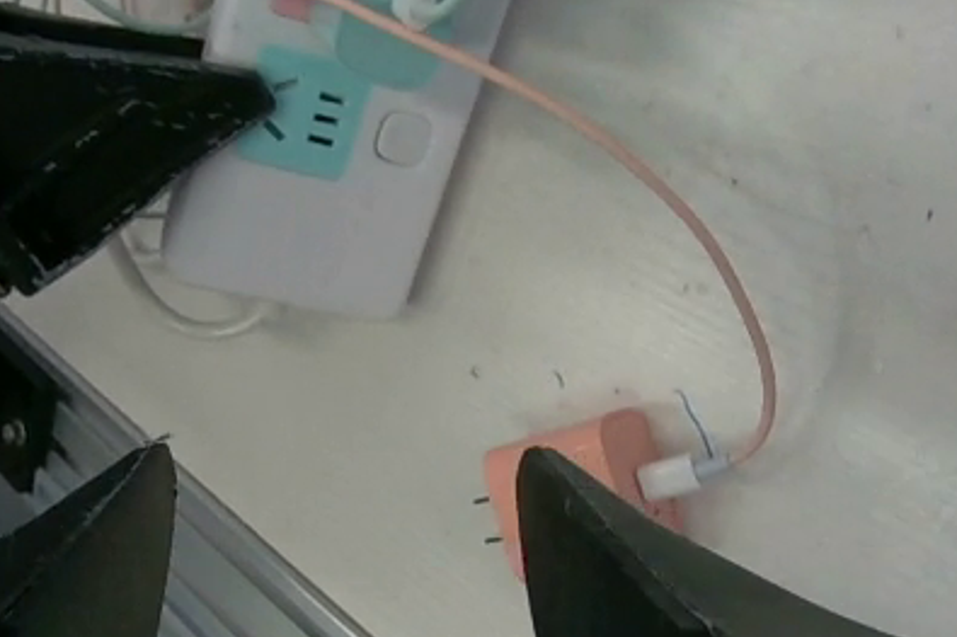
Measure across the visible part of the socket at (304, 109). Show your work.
Real size ≈ 3.2 cm
Opposite edges: (288, 171), (318, 59)
Apparent size = √((318 − 288)² + (171 − 59)²) = 116 px
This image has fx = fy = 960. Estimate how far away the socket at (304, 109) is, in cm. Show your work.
Distance = focal length × real size / apparent size = 960 × 3.2 / 116 = 26.5 cm
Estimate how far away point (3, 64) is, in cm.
23.6
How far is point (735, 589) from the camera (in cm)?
8.7
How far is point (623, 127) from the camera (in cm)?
26.3
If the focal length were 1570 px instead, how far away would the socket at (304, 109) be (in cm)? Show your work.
Distance = focal length × real size / apparent size = 1570 × 3.2 / 116 = 43.3 cm
